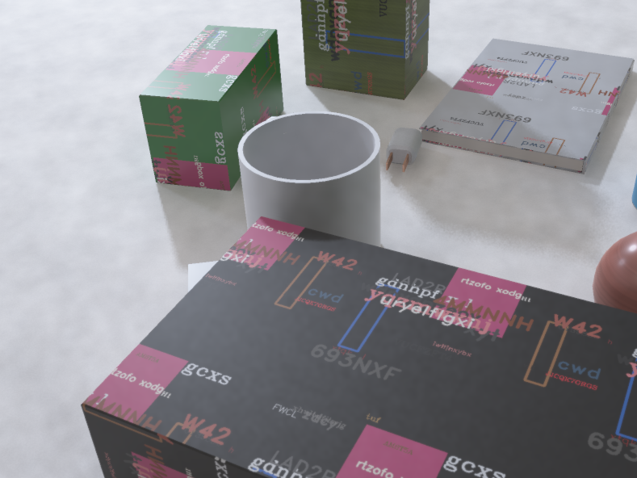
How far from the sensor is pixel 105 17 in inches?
36.04

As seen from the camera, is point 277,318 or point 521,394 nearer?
point 521,394

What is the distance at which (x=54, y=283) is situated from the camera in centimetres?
53.4

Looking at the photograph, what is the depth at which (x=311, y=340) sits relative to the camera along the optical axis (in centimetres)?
38.7

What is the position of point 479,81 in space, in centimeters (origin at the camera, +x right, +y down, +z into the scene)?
(14.1, -13.7, 71.3)

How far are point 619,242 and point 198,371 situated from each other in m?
0.24

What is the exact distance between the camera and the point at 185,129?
0.59 meters

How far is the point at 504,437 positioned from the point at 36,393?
0.860 feet

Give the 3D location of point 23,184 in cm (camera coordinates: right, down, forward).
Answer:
(-23.0, -4.2, 63.5)

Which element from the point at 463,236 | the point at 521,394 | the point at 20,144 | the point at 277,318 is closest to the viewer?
the point at 521,394

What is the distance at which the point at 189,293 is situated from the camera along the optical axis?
1.377 ft

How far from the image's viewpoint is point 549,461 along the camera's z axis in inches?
12.77

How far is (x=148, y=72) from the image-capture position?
79.1cm

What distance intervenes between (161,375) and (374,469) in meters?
0.11

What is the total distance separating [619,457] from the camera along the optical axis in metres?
0.32

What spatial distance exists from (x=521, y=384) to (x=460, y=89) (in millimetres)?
397

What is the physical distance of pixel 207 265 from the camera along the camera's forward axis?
1.620ft

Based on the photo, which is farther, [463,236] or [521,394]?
[463,236]

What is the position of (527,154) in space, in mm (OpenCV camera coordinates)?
(159, -64, 622)

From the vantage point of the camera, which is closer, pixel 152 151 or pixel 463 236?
pixel 463 236

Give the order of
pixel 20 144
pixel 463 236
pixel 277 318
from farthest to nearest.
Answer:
pixel 20 144 > pixel 463 236 > pixel 277 318

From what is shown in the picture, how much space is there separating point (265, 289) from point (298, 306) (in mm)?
22

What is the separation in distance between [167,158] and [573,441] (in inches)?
14.95
